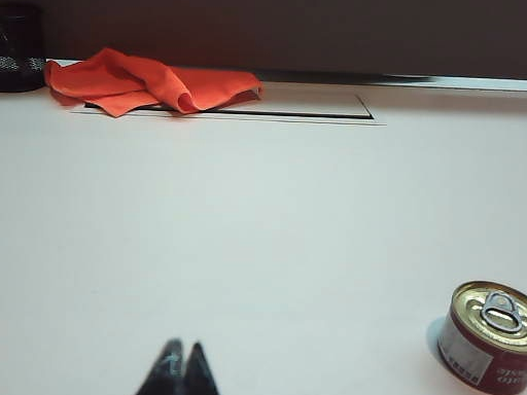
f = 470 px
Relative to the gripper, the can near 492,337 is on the right.
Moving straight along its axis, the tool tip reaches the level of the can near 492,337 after 11.4cm.
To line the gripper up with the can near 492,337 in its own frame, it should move 14.8cm to the right and 12.0cm down.
